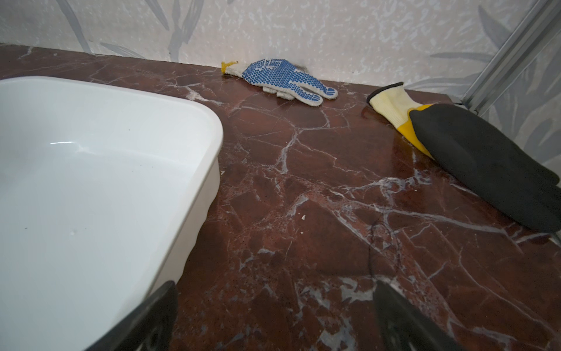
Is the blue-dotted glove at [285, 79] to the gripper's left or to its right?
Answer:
Compared with the jaws, the blue-dotted glove at [285, 79] is off to the right.
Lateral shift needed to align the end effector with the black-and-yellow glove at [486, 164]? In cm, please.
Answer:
Relative to the jaws, the side-to-side position of the black-and-yellow glove at [486, 164] is 22.8 centimetres right.
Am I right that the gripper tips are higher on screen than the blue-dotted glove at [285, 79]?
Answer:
No.
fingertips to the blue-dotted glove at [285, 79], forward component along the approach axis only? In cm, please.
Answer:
Along where the gripper points, the separation between its tips and the blue-dotted glove at [285, 79] is 30.8 centimetres.
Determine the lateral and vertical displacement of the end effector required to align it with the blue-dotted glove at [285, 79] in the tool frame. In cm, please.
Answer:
The alignment correction needed for the blue-dotted glove at [285, 79] in the gripper's own frame is 1.6 centimetres right and 7.6 centimetres up.
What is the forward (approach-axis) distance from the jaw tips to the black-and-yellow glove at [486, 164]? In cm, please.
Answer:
Along the gripper's pointing direction, the black-and-yellow glove at [486, 164] lies ahead of the fingertips by 13.6 centimetres.
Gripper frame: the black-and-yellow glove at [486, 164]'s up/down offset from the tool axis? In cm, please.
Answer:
The vertical component of the black-and-yellow glove at [486, 164]'s offset from the gripper axis, in the wrist image, is 0.4 centimetres up.
